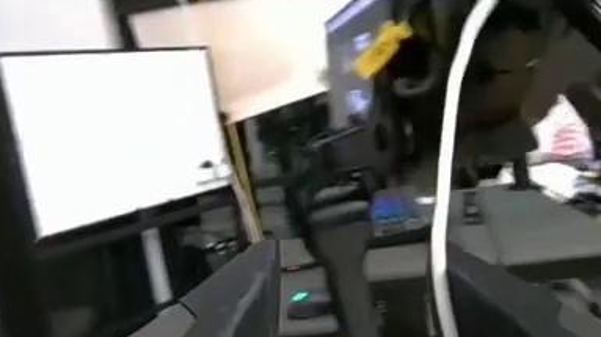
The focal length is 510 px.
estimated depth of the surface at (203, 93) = 316 cm
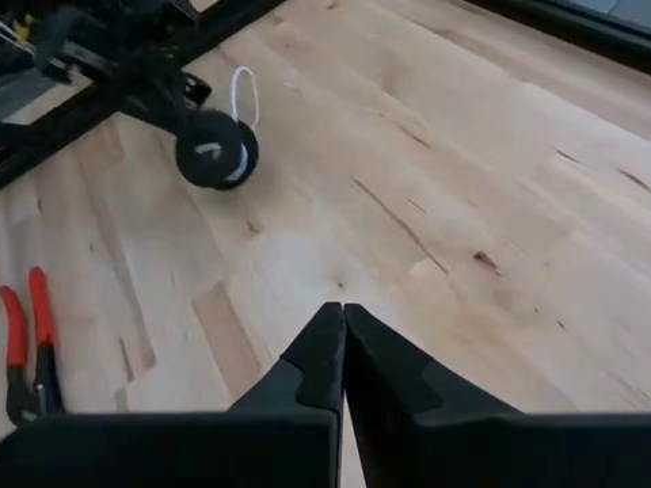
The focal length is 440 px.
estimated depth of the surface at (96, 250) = 44 cm
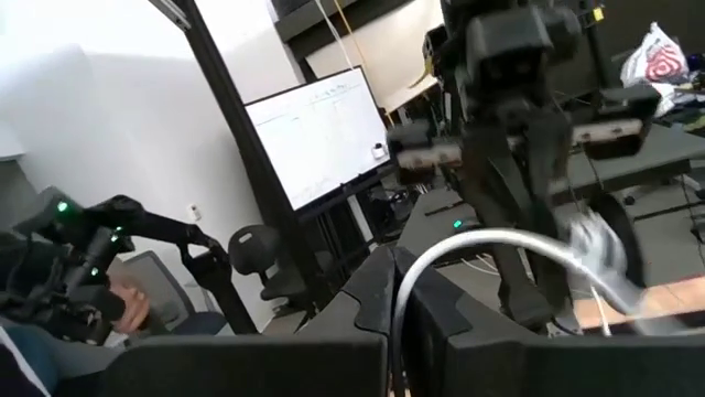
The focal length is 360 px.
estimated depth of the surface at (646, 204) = 253 cm
